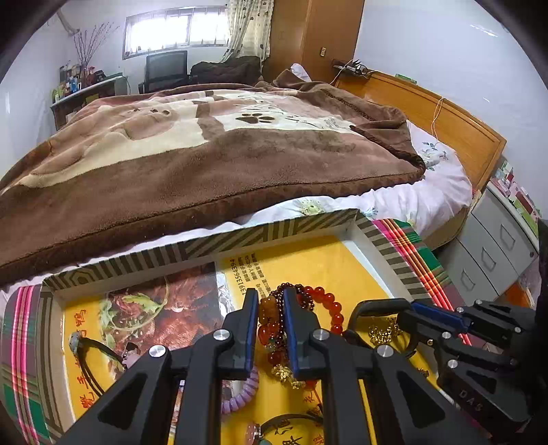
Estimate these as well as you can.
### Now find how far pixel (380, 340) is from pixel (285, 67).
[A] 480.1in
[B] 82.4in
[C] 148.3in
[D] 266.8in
[B] 82.4in

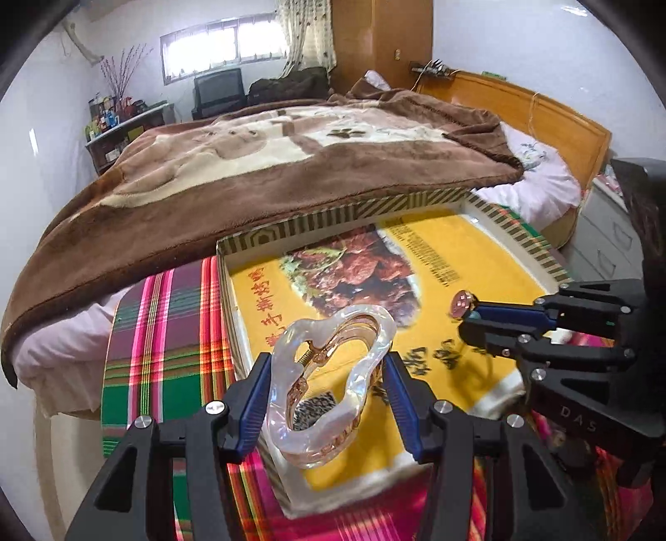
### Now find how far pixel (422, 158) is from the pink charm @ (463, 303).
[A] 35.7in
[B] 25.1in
[B] 25.1in

